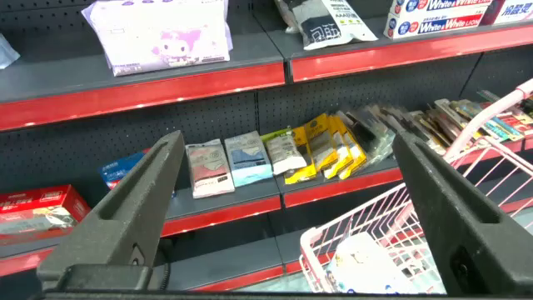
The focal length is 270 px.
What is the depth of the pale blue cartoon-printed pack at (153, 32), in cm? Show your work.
Real size ≈ 20.8 cm
Edges: (99, 39), (226, 24)
Size in the image = √((226 − 99)² + (39 − 24)²) = 128 px
Distance from the camera = focal length × real size ÷ size in the image = 270 × 20.8 ÷ 128 = 43.9 cm
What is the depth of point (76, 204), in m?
0.72
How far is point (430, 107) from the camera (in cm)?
107.4
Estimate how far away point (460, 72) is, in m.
1.01
